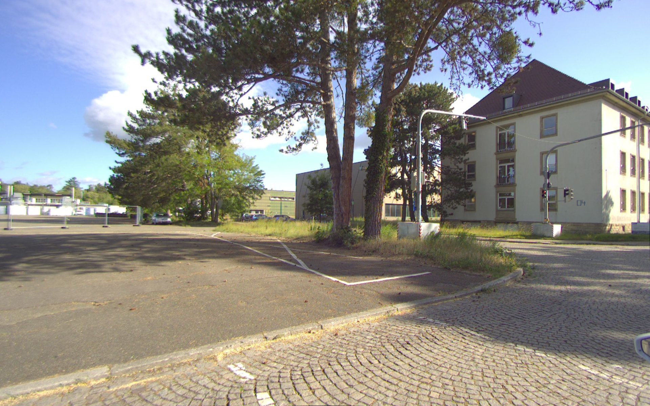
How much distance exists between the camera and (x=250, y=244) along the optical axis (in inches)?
478

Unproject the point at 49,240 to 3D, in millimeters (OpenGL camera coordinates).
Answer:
(-9536, -1161, -11456)

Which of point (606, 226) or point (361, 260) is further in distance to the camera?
point (606, 226)

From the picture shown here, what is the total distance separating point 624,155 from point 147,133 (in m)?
53.8

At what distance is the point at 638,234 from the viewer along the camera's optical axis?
24911 mm

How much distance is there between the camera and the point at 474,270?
8.13 metres

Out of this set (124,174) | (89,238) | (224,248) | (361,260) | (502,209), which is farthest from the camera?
(124,174)

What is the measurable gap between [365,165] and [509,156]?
1258 inches

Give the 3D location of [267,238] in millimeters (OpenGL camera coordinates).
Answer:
(-2681, -1404, -14802)

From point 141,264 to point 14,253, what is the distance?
3.84 m

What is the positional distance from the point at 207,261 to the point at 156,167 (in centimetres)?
3819

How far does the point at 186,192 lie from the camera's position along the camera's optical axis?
38545 millimetres

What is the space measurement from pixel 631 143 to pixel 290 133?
36.9 metres

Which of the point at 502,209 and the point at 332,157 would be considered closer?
the point at 332,157

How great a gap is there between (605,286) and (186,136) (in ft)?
125

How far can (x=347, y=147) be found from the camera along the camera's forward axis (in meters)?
13.5

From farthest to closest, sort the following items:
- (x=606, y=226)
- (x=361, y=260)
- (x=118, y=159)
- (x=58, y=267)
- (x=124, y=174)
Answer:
1. (x=118, y=159)
2. (x=124, y=174)
3. (x=606, y=226)
4. (x=361, y=260)
5. (x=58, y=267)

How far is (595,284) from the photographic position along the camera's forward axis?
7211 mm

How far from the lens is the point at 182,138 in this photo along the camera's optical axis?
38.0 m

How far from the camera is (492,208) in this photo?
122 ft

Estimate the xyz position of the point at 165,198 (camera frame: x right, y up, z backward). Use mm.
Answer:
(-24875, 1113, -51210)

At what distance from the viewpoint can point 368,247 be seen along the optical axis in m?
11.6

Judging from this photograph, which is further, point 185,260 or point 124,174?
point 124,174
